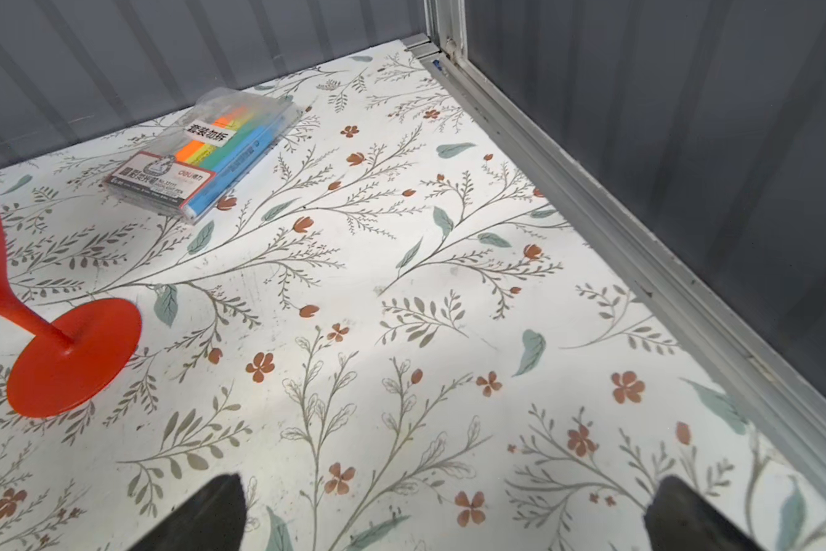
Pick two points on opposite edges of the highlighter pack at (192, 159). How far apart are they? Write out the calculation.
Real size ≈ 14.0 cm
Opposite edges: (144, 206), (259, 96)
Size in the image = sqrt((259 - 144)^2 + (206 - 96)^2) = 159 px
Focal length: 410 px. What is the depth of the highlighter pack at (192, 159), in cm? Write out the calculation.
Depth = focal length * real size / size in the image = 410 * 14.0 / 159 = 36.1 cm
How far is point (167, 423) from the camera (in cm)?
22.1
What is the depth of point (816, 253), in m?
0.21
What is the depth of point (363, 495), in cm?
19.0
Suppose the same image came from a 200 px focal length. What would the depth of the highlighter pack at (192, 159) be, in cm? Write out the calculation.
Depth = focal length * real size / size in the image = 200 * 14.0 / 159 = 17.6 cm
